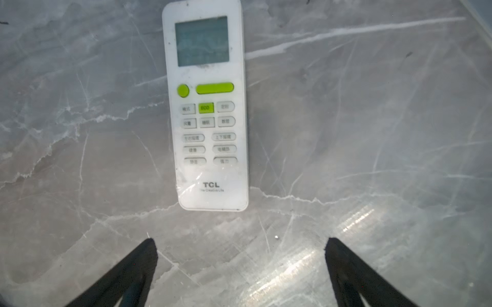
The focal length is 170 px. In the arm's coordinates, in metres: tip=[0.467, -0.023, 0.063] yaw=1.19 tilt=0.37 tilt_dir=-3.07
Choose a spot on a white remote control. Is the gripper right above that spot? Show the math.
White remote control: at (202, 24)
Spot straight below the gripper: (248, 204)
Offset right in the image: about -0.032 m
Offset up in the image: about 0.125 m
Image right, in the arm's axes = (cos(yaw), sin(yaw)) = (cos(1.19), sin(1.19)) = (0.372, 0.928)
Image up, in the arm's axes = (-sin(yaw), cos(yaw)) = (-0.928, 0.372)
Move = offset right * image right + offset up * image up = -0.032 * (0.372, 0.928) + 0.125 * (-0.928, 0.372) = (-0.128, 0.017) m
Target = tip + move = (0.467, -0.023) + (-0.128, 0.017) = (0.339, -0.006) m
Distance to move = sqrt((-0.128)^2 + 0.017^2) = 0.129 m
Lined up (within 0.02 m)? 0.129 >= 0.02, so no
